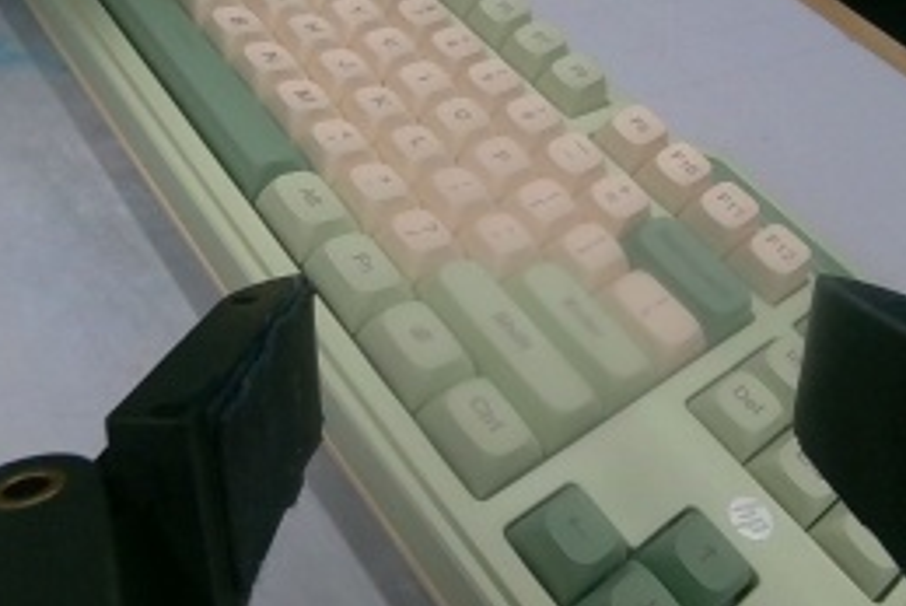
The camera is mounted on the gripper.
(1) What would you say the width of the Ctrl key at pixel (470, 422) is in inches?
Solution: 0.7 inches
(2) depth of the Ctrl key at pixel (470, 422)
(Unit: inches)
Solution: 6.1 inches
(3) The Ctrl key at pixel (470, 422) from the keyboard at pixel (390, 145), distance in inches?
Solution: 3.4 inches
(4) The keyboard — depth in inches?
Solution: 8.1 inches
